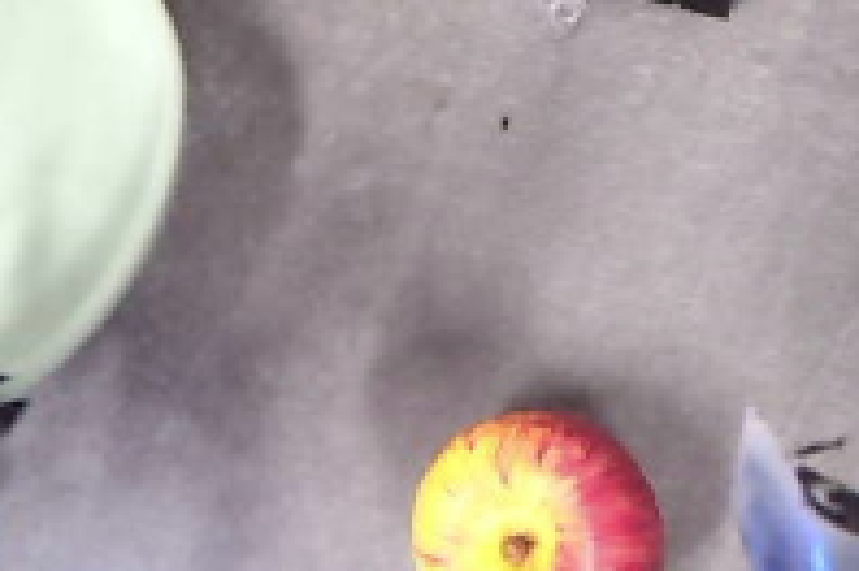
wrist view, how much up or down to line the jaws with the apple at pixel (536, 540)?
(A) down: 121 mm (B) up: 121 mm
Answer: A
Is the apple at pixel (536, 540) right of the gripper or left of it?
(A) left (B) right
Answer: B
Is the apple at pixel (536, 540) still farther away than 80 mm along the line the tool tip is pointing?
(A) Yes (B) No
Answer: A
